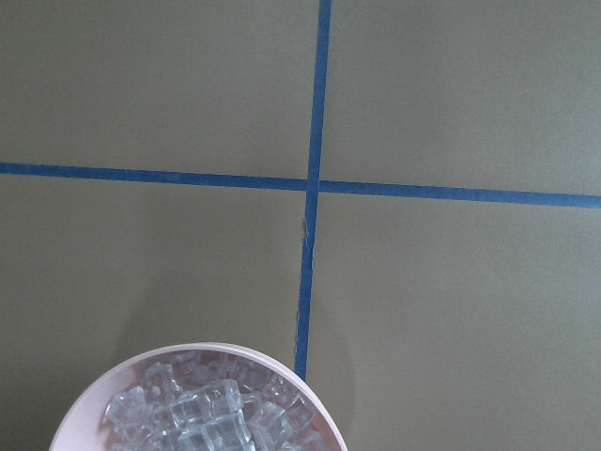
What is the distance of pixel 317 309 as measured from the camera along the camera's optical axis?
0.37 meters

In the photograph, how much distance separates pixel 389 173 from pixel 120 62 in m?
0.26

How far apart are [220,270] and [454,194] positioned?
0.21 m

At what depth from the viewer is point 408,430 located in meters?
0.36

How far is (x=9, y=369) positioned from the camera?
14.99 inches

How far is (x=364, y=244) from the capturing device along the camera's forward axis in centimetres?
37.1

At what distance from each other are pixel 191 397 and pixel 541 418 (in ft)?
0.94

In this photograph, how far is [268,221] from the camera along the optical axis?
0.38 metres

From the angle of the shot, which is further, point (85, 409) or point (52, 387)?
point (52, 387)

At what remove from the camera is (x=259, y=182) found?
377mm

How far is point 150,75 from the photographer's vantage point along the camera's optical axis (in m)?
0.39

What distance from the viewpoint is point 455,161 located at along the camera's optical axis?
370mm

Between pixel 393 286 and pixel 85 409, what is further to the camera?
pixel 393 286

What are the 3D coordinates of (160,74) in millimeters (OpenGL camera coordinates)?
(-125, 132, -384)

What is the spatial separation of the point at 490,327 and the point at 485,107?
0.19 meters

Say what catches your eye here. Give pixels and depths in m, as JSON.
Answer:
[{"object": "bowl", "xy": [208, 348], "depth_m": 0.275}]

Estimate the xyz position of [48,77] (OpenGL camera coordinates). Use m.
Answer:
(-0.227, 0.132, -0.389)
